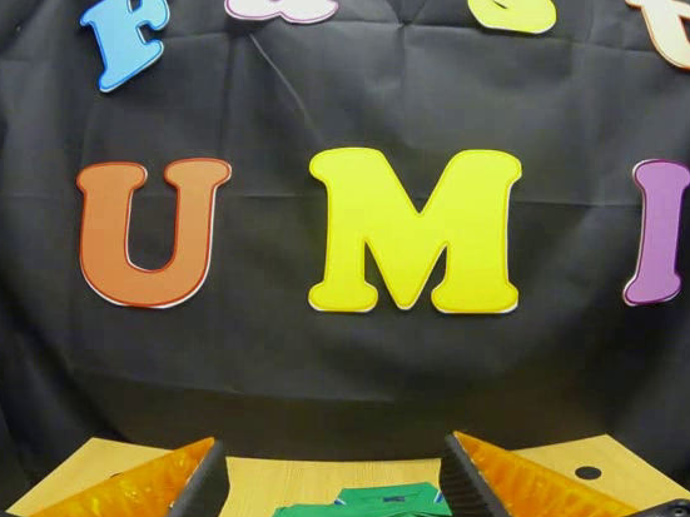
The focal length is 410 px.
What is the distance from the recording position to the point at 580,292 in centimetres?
55.0

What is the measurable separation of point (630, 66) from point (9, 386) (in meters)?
1.28

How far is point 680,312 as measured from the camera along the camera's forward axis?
524mm

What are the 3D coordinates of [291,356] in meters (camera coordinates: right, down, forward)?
(-0.080, 0.164, 0.573)

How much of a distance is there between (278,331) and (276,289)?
70mm

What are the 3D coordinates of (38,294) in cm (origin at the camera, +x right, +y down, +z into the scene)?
(-51.7, 6.7, 53.0)

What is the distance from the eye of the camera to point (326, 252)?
549 millimetres

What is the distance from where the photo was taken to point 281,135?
50.9 centimetres

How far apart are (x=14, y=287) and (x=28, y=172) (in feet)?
0.73

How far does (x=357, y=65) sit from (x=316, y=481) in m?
0.74

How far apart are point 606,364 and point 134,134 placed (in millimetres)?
879

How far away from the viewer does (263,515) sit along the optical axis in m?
0.51

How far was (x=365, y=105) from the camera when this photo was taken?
49.8 cm

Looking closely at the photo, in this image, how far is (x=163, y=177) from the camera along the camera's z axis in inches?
20.61

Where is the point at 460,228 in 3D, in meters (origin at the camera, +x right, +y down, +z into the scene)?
(0.161, -0.048, 0.542)

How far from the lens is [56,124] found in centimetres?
49.2

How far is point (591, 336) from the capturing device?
22.33 inches

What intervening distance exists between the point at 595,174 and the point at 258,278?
0.54m
